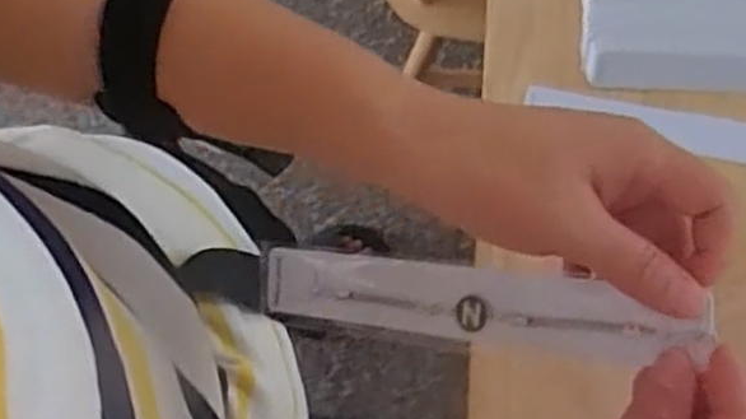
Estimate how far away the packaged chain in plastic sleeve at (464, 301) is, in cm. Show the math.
Edges: (265, 278), (716, 336)
True span ≈ 18.9 cm
Span in the image = √((716 - 265)² + (336 - 278)²) = 455 px
Focal length ≈ 860 px
Distance from the camera = focal length · true span / span in the image = 860 · 18.9 / 455 = 35.7 cm
